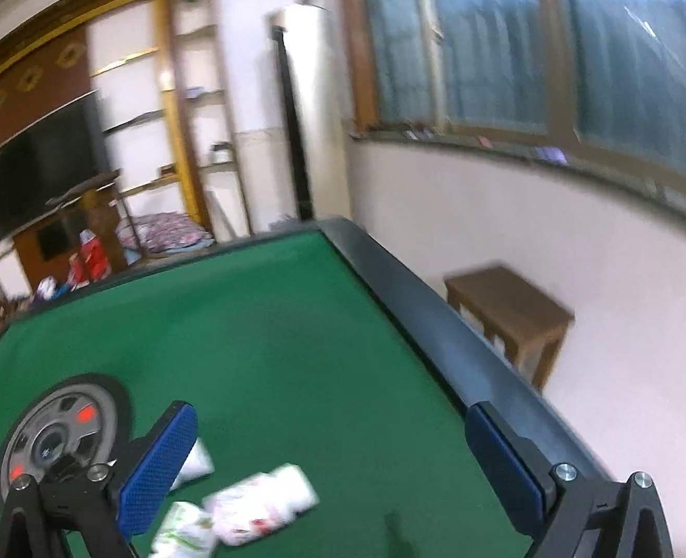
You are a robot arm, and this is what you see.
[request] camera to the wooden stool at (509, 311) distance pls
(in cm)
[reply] 77.4
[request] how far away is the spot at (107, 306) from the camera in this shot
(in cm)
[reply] 45.3
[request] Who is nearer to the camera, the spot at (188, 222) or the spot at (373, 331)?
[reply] spot at (373, 331)
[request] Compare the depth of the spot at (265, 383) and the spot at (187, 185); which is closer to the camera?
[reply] spot at (265, 383)
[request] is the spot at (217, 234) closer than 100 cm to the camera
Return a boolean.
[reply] False
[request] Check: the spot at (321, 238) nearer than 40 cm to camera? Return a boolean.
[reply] False
